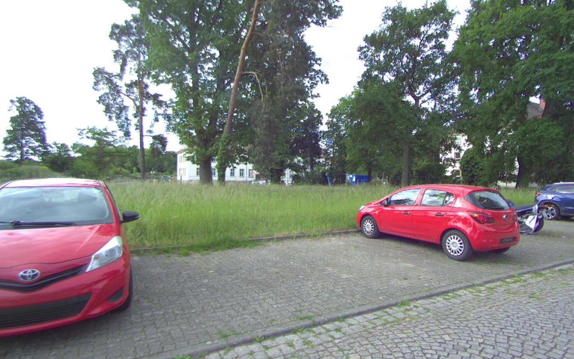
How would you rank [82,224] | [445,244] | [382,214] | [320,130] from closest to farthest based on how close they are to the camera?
[82,224] < [445,244] < [382,214] < [320,130]

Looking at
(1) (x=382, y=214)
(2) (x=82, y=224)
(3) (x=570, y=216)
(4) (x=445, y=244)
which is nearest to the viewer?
(2) (x=82, y=224)

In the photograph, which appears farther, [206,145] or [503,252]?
[206,145]

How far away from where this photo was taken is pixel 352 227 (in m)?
9.54

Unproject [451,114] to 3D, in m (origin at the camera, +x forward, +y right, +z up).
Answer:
(27.84, 14.12, 5.34)

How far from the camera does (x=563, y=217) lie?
1361 centimetres

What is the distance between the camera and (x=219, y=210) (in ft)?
28.7

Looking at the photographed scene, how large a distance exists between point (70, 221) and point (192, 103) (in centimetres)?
2662

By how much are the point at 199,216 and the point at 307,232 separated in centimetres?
281

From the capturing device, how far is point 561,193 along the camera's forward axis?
43.9 feet

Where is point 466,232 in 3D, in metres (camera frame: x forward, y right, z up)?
(6.39, 3.54, -1.00)

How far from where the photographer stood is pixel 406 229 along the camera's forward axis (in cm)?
770

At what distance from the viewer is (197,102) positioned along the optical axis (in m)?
30.7

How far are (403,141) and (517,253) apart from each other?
85.0ft

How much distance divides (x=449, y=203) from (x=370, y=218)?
7.49 feet

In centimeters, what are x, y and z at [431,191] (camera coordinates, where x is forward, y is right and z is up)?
(762, 339, -28)

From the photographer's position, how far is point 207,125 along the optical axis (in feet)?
91.8

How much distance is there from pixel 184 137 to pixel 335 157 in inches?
1201

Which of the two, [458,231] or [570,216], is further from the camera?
[570,216]

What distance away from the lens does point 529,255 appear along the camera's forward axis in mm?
6894

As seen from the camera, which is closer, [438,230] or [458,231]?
[458,231]

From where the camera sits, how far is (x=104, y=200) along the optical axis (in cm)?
437

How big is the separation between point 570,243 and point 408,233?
442cm
